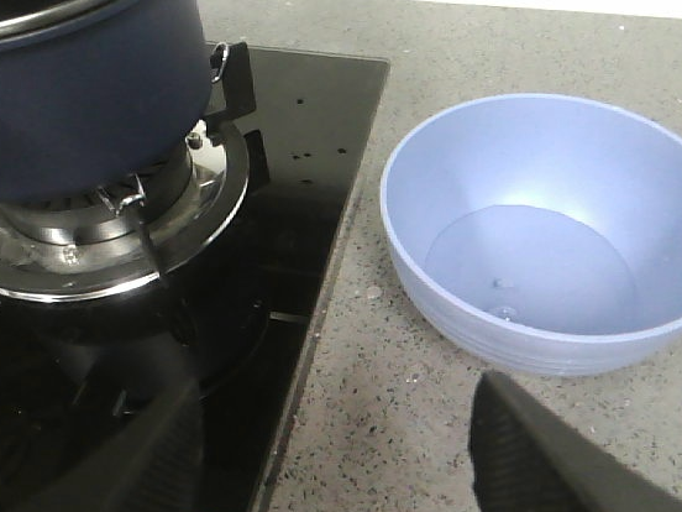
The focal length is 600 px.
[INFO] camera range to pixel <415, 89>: 445 mm
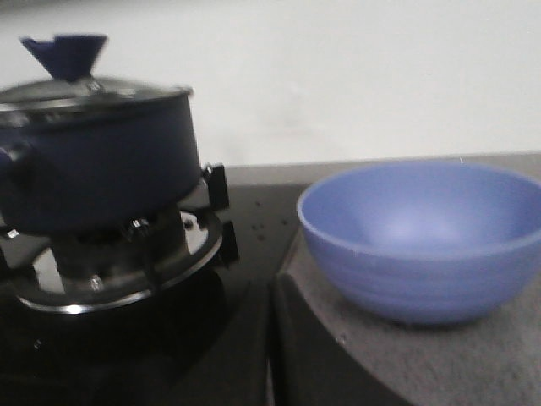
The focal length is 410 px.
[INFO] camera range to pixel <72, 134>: 264 mm
